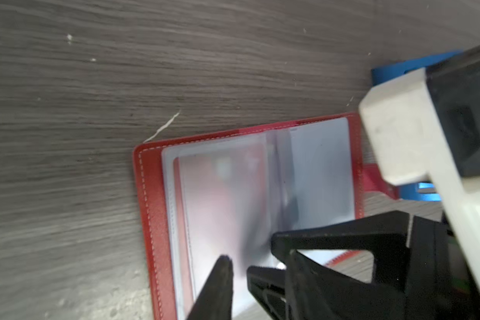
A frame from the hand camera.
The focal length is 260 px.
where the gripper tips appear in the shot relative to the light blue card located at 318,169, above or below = below
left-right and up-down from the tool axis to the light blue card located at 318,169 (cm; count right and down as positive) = [+5, +2]
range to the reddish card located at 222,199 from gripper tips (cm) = 6
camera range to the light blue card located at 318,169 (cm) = 19
